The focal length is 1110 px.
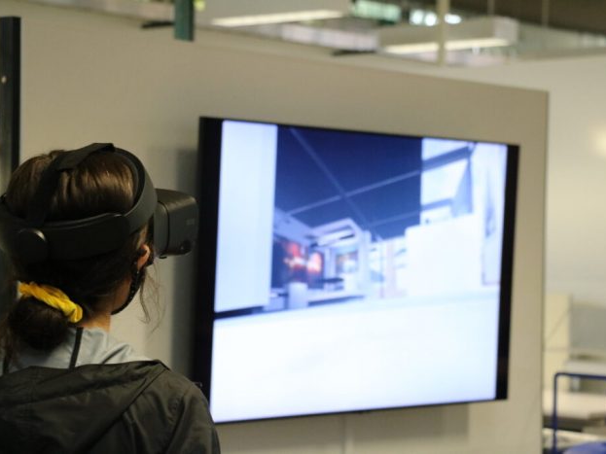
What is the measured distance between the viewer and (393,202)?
3.33 m

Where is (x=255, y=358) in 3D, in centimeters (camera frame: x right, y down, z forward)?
(-13, 36, 303)

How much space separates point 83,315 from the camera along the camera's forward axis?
1308 millimetres

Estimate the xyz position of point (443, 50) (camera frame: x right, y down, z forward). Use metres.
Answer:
(0.59, -0.74, 4.66)

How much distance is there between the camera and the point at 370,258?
3.28 metres

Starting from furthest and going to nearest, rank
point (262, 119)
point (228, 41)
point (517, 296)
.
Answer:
point (228, 41) > point (517, 296) > point (262, 119)

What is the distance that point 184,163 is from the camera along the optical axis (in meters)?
3.02

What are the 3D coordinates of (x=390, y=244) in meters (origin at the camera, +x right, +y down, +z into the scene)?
(0.26, 0.05, 3.32)

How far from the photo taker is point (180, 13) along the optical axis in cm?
396

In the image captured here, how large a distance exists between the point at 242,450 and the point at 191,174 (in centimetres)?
81

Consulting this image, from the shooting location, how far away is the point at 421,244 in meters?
3.40

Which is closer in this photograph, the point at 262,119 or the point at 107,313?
the point at 107,313

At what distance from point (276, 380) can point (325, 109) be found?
0.83m

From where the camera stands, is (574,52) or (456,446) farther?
(574,52)

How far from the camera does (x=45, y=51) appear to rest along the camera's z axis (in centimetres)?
271

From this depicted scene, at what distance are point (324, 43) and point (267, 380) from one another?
466cm

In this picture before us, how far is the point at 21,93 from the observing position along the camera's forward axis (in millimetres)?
2672

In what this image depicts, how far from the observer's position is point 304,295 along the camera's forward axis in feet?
10.2

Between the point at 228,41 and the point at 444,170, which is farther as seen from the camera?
the point at 228,41

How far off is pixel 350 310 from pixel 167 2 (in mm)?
3509

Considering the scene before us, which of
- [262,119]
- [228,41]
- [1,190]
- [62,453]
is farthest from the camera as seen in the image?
[228,41]

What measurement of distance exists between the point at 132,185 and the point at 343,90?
2.15 meters

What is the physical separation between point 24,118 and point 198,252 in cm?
58
